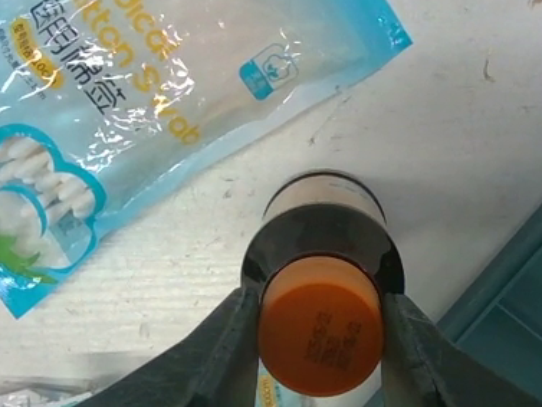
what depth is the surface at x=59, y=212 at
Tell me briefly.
0.223 metres or so.
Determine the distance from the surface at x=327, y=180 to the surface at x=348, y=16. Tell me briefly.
Roughly 0.054 metres in a straight line.
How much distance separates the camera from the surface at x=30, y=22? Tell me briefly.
0.197 metres, roughly.
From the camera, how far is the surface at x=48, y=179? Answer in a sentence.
The surface at x=48, y=179 sits about 0.217 metres away.
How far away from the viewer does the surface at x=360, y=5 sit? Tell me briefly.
About 0.208 metres.
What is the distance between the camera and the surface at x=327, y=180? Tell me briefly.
Estimated at 0.210 metres.
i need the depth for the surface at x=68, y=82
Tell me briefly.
Depth: 0.202 metres.
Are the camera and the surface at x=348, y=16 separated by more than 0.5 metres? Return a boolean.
False
